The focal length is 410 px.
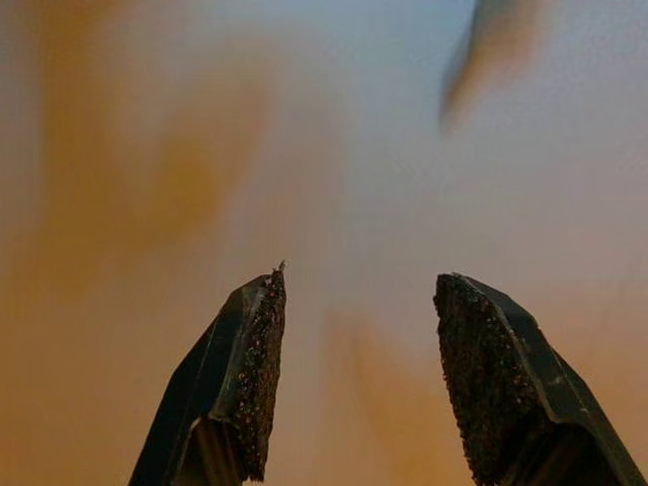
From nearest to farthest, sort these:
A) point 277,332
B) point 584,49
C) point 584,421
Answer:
1. point 584,421
2. point 277,332
3. point 584,49

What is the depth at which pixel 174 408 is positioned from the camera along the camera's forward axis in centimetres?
6.7

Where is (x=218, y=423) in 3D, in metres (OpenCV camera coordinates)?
(-0.017, 0.030, 0.067)

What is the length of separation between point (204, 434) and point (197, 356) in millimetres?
14

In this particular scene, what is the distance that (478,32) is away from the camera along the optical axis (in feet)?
0.495

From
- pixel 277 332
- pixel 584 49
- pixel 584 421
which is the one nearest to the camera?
pixel 584 421

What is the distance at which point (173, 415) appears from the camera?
6.6cm

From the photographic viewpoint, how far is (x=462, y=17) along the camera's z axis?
15.0cm

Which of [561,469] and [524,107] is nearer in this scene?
[561,469]

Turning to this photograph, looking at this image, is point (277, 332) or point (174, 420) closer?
point (174, 420)

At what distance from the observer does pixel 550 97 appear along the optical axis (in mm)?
153

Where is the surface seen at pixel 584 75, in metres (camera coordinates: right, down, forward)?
(0.094, -0.059, 0.148)

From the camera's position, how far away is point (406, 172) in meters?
0.168

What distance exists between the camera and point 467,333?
8.9cm

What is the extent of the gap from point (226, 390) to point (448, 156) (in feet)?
0.435

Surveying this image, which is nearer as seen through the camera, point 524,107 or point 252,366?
point 252,366

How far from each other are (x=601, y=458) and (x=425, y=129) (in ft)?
0.425

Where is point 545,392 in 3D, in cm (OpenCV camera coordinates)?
(3.6, 2.5, 6.7)

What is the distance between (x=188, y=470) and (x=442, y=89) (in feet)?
0.498

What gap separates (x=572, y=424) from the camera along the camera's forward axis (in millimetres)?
64

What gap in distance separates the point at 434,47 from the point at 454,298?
0.345 ft

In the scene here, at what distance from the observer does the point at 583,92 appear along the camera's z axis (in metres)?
0.150

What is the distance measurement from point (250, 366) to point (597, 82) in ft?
0.511
